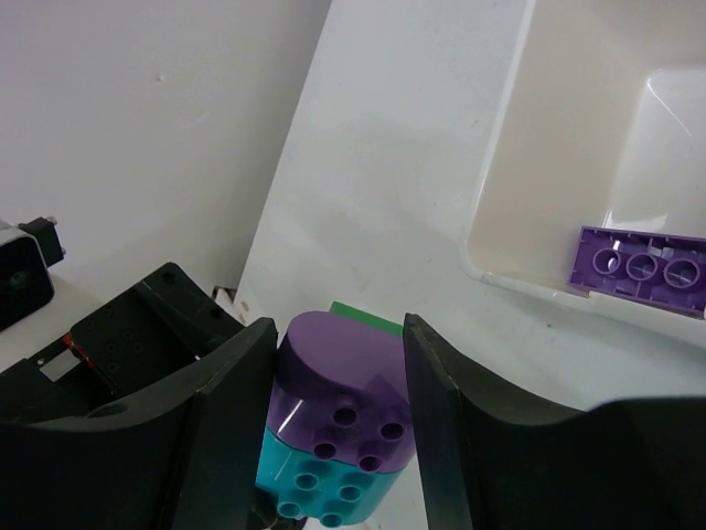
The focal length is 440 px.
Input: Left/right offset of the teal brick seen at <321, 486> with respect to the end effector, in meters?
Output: 0.006 metres to the left
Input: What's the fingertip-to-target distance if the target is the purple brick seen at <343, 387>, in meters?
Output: ~0.024 metres
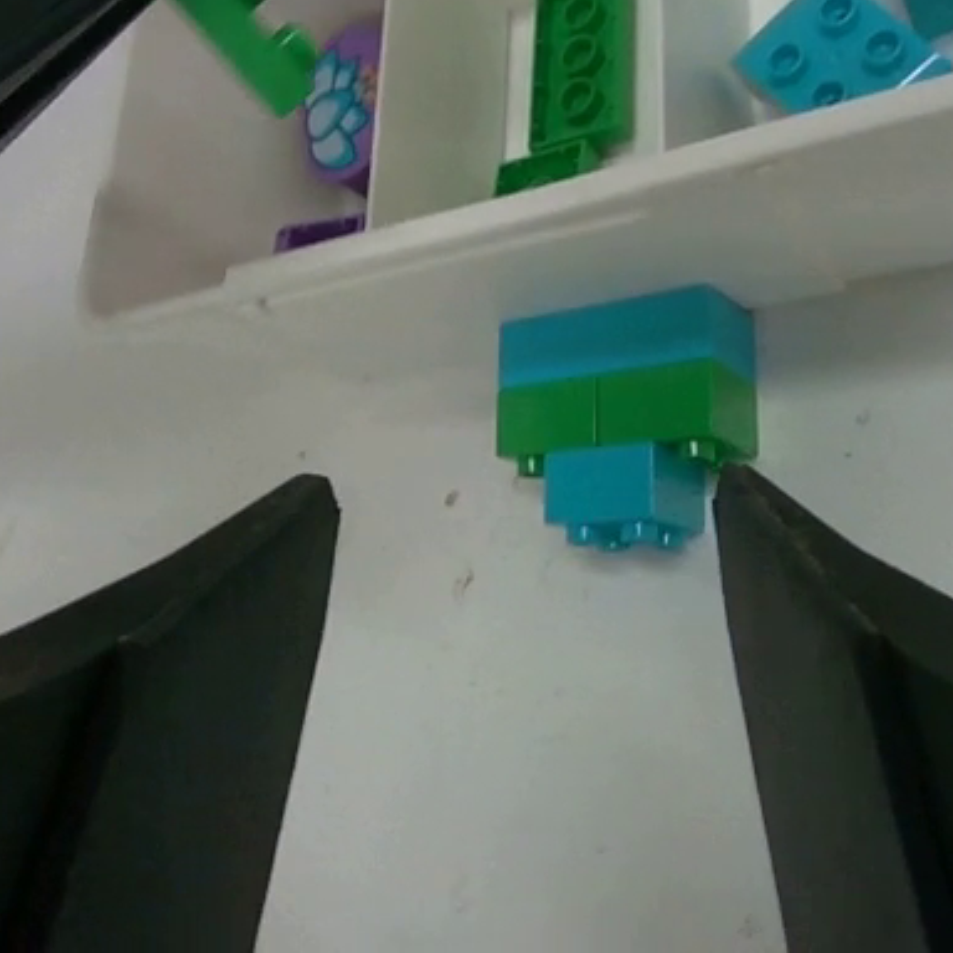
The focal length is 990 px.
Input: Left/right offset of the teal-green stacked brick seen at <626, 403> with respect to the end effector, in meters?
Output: 0.023 metres to the right
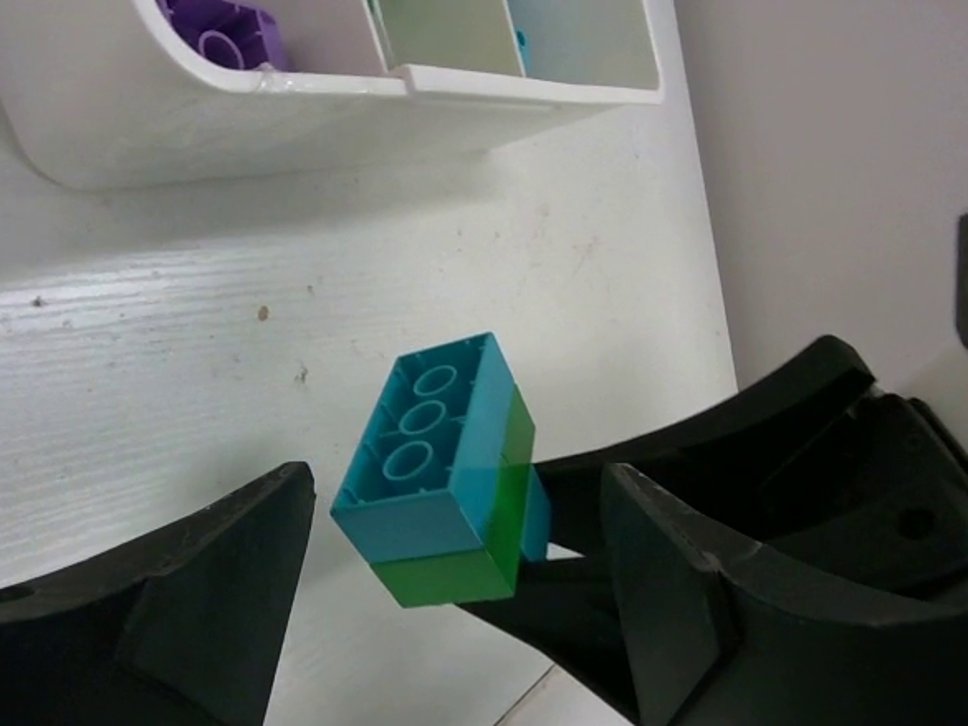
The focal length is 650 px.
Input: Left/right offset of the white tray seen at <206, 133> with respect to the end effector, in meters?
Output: 0.059 metres to the left
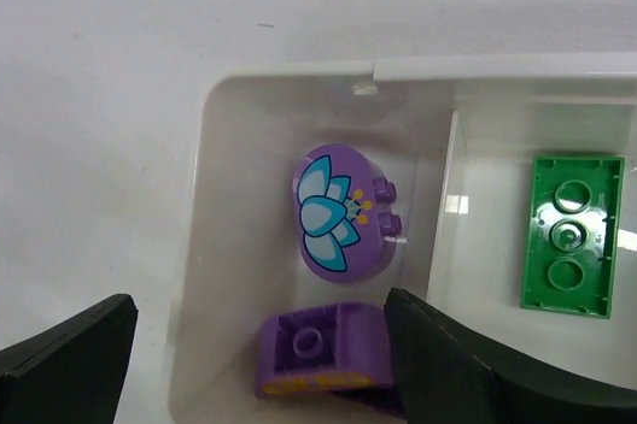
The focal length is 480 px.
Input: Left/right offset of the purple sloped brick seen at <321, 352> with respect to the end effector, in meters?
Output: 0.025 metres to the right
